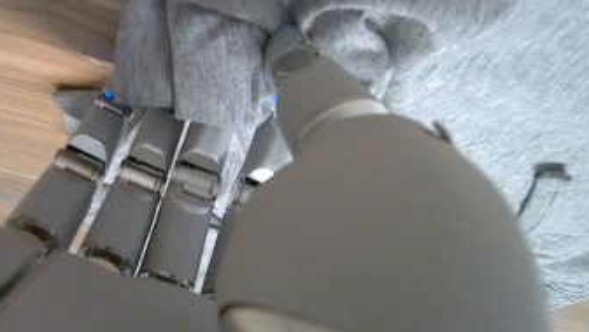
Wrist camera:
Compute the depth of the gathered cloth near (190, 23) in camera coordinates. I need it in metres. Around 0.117 m.
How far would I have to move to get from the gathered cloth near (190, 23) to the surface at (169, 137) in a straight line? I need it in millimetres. About 33 mm apart.
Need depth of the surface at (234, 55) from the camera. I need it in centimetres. Depth: 12.1 cm.
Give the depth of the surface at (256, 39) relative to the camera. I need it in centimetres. Approximately 12.3 cm.
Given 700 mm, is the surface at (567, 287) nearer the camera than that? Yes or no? yes
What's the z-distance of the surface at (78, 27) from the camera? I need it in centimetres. Roughly 14.6 cm.
